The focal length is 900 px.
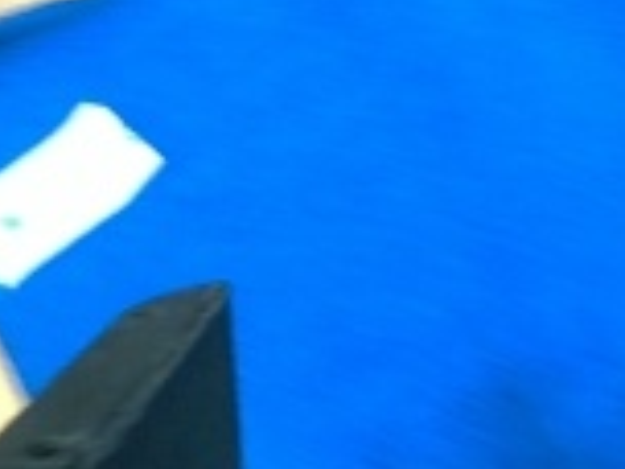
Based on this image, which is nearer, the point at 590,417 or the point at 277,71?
the point at 590,417

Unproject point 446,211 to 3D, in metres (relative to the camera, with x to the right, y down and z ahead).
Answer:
(0.025, -0.004, 0.164)

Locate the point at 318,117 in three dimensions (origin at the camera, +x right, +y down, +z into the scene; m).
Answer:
(0.002, -0.023, 0.181)

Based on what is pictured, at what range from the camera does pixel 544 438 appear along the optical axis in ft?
0.457

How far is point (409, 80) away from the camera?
18.1cm

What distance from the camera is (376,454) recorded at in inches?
5.67

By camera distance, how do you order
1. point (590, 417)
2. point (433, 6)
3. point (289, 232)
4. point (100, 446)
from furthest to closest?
point (433, 6)
point (289, 232)
point (590, 417)
point (100, 446)

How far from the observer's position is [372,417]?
0.147 metres

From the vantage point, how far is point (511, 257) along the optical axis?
15.6cm

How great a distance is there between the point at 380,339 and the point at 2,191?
0.082 meters

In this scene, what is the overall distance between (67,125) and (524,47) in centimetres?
9.3

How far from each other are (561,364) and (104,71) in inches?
4.45

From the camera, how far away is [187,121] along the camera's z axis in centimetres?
18.7

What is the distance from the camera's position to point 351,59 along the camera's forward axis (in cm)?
18.6

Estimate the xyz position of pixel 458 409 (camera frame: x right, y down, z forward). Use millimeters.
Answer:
(24, 29, 145)

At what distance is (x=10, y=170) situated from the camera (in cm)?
18.8

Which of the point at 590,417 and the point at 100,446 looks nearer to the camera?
the point at 100,446

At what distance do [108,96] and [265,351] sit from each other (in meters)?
0.069

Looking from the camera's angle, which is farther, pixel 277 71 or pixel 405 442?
pixel 277 71

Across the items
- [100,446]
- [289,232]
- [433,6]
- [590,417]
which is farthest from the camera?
[433,6]

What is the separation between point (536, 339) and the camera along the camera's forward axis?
147 millimetres

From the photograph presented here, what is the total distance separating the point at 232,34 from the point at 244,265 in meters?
0.057
